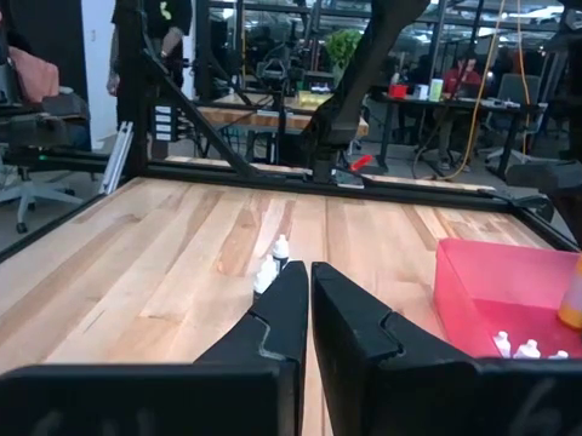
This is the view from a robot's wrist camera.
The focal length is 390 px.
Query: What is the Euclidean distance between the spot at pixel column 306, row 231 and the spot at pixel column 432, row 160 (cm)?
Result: 393.1 cm
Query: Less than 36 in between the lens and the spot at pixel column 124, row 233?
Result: yes
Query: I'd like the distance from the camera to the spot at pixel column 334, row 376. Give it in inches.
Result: 3.3 in
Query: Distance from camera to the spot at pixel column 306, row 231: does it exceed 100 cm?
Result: no
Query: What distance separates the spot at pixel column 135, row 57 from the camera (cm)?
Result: 69.2 cm
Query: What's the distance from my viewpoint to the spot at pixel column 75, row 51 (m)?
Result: 3.032 m
